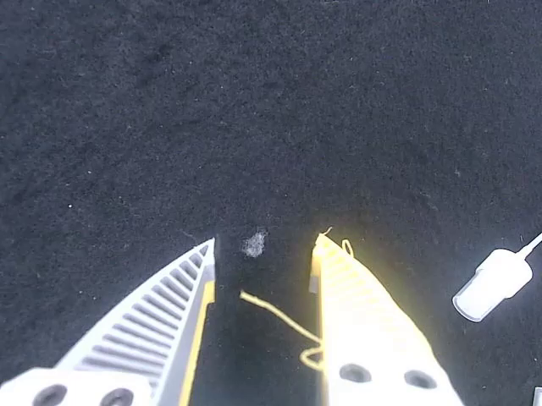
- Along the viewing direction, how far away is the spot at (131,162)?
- 156 mm
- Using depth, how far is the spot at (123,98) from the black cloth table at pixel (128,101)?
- 2 mm
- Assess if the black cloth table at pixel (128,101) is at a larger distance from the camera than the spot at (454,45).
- no
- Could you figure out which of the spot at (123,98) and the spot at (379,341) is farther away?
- the spot at (123,98)
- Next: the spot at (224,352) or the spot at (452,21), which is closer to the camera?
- the spot at (224,352)
